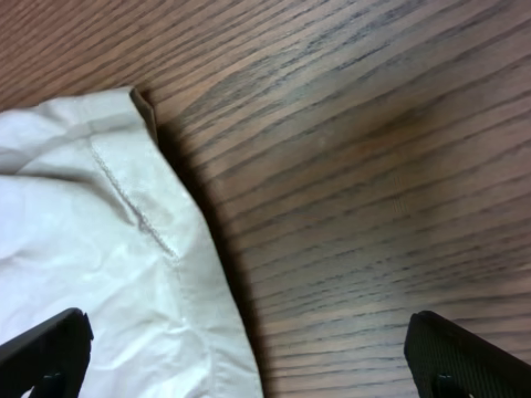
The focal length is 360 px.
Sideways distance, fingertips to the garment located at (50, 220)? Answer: 109 mm left
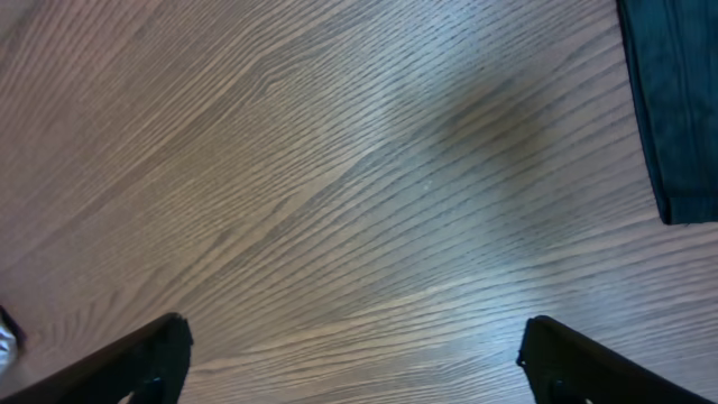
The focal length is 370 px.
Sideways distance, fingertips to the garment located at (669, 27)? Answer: 169 mm right
